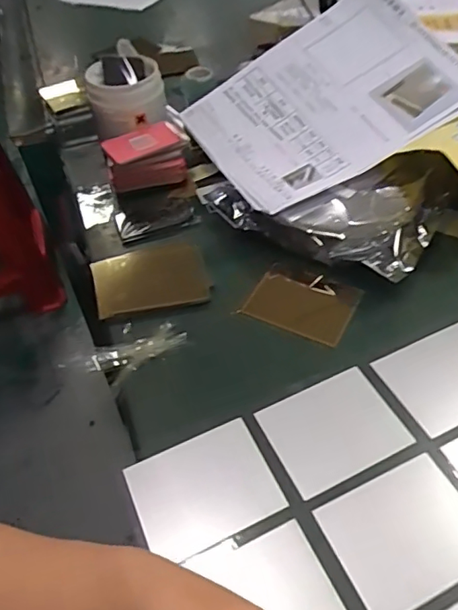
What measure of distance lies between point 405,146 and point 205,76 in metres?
0.270

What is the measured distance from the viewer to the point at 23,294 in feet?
5.034

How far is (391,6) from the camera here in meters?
0.608

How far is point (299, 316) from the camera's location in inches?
24.28

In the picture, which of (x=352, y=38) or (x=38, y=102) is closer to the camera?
(x=352, y=38)

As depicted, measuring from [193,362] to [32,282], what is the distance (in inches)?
45.43

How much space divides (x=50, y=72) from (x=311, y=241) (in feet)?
1.907

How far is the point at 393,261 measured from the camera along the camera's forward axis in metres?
0.504

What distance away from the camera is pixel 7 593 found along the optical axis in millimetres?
282

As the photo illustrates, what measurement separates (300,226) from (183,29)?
2.477ft

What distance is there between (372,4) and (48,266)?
1.128 metres

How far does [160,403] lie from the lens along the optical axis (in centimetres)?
45.1

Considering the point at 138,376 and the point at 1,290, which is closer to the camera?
the point at 138,376

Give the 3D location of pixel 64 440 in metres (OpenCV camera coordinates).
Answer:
(-0.402, 0.330, 1.317)

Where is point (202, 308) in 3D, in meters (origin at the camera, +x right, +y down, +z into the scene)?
(-0.025, 0.003, 0.517)

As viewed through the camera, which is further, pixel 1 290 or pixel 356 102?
pixel 1 290

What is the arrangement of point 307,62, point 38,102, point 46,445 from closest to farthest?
1. point 307,62
2. point 38,102
3. point 46,445

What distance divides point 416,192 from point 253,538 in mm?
393

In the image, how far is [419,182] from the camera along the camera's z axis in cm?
56.6

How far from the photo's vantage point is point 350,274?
53.4cm

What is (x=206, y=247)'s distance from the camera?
1.893 feet

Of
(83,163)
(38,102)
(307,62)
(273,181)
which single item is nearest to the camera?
(273,181)

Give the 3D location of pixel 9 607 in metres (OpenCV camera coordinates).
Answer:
(-0.114, 0.156, 0.282)
